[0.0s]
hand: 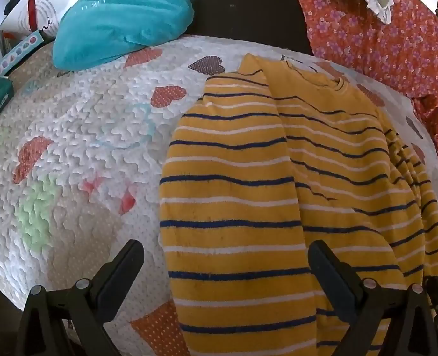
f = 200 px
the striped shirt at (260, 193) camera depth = 0.173 m
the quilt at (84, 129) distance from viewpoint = 0.242 m
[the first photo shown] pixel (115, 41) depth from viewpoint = 0.311 m
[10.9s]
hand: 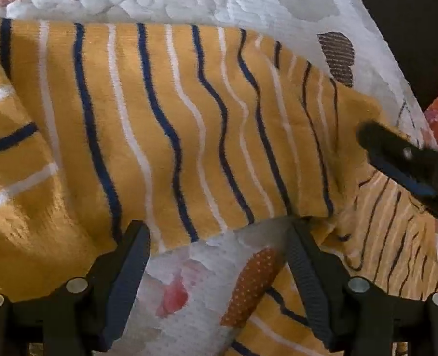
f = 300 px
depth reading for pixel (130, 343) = 0.141 m
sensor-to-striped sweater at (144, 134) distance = 0.154 m
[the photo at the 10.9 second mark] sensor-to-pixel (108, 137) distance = 0.142 m
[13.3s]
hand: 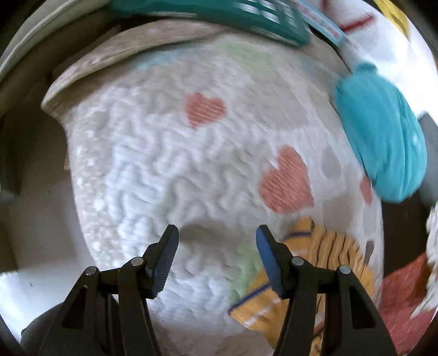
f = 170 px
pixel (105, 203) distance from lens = 0.116 m
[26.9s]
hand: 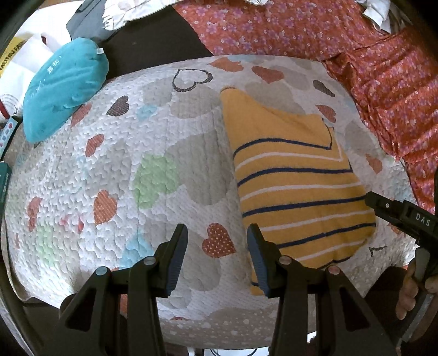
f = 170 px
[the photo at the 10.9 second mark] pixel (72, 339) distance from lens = 0.059 m
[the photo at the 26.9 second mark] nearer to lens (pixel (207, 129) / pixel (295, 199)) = pixel (295, 199)
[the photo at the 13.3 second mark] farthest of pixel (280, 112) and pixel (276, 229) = pixel (280, 112)
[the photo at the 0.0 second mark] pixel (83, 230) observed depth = 0.163 m
